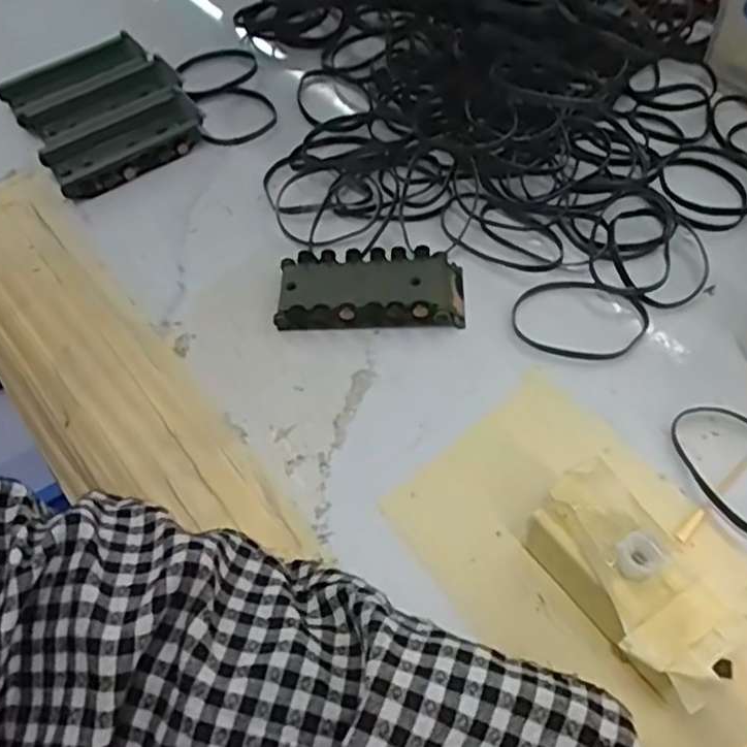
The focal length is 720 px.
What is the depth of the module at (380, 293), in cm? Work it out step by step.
Edge pixels: (279, 290), (464, 288)
Real span: about 9.7 cm
Span in the image = sqrt((464 - 279)^2 + (290 - 288)^2) = 185 px
Depth = focal length * real span / span in the image = 720 * 9.7 / 185 = 37.8 cm
